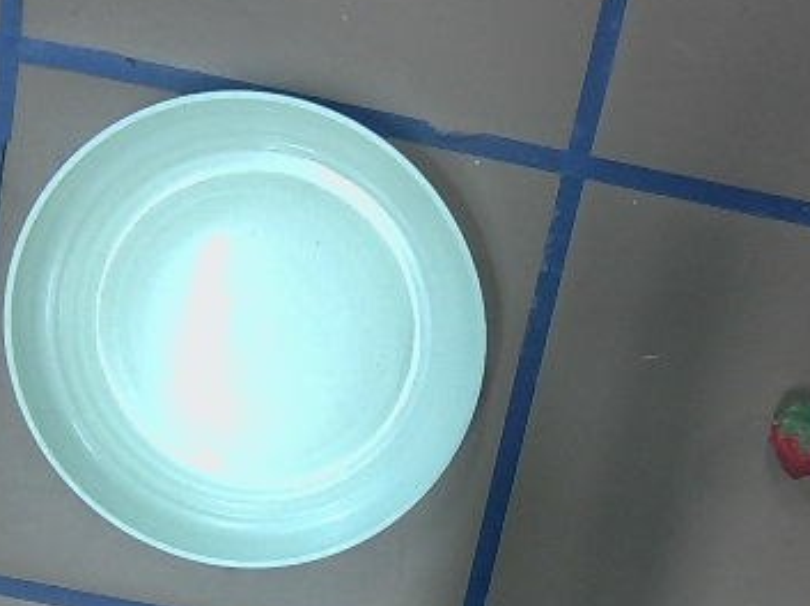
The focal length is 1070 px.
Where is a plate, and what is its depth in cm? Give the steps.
Pixel: (244, 324)
Edge pixels: (5, 329), (485, 329)
Size in pixels = 485 - 5 = 480 px
Actual size: about 19.6 cm
Distance = focal length * actual size / size in pixels = 1070 * 19.6 / 480 = 43.7 cm
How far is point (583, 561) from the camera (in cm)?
48.7
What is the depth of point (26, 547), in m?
0.485
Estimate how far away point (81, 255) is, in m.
0.442
